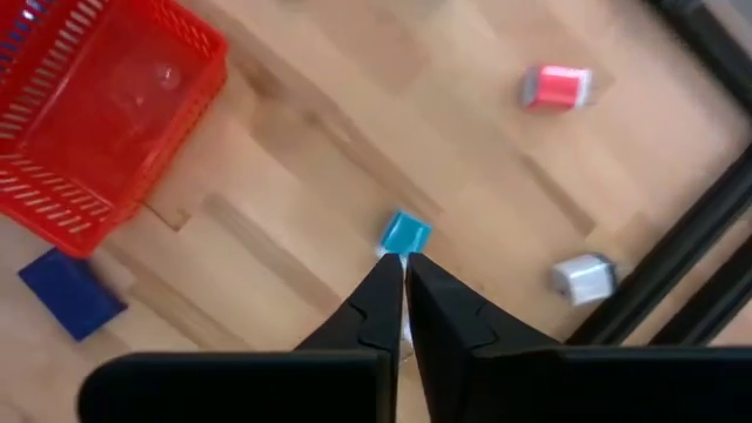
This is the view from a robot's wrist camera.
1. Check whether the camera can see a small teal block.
yes
